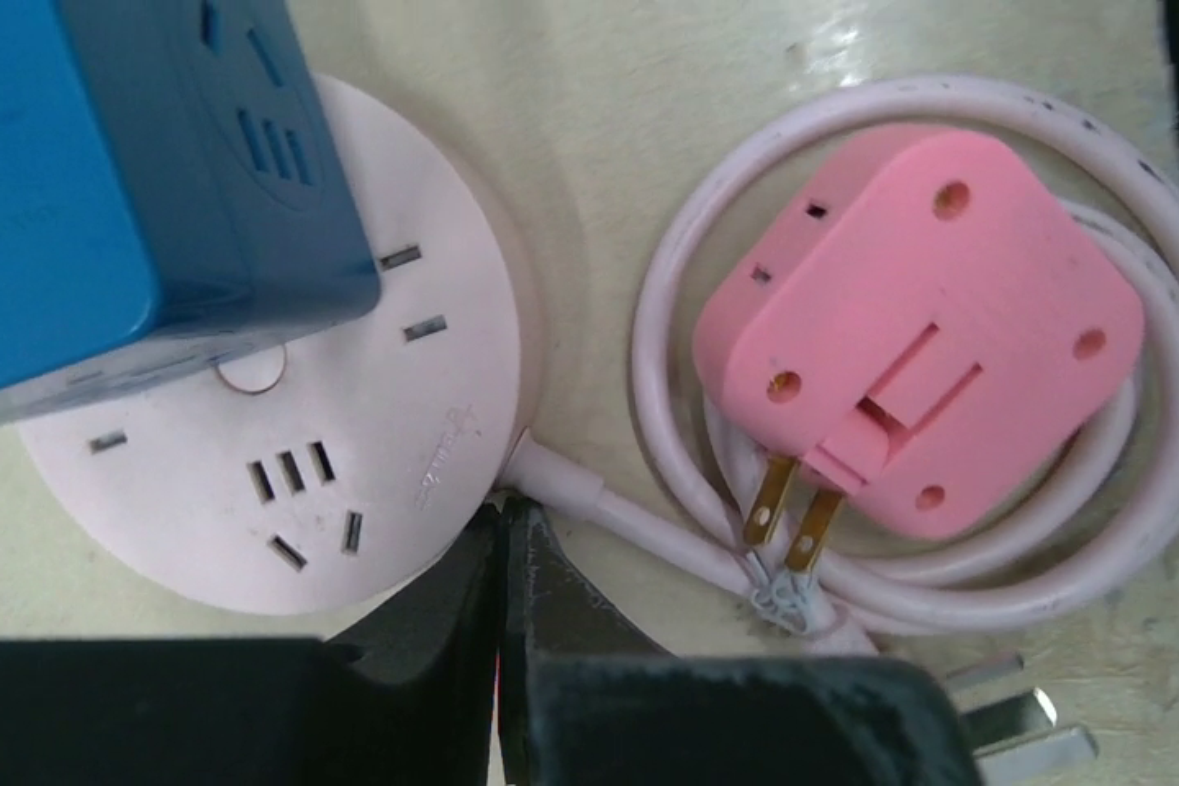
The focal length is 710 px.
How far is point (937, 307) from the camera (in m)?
0.11
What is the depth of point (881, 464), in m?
0.12
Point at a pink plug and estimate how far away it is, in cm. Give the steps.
Location: (919, 331)
Edges: (801, 461), (1049, 191)
Size in pixels = sqrt((1049 - 801)**2 + (461 - 191)**2) = 367 px
Real size ~ 5.5 cm
Depth = focal length * real size / size in pixels = 710 * 5.5 / 367 = 10.6 cm
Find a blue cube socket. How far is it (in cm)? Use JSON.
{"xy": [103, 225], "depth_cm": 6.4}
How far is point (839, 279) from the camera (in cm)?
10.8
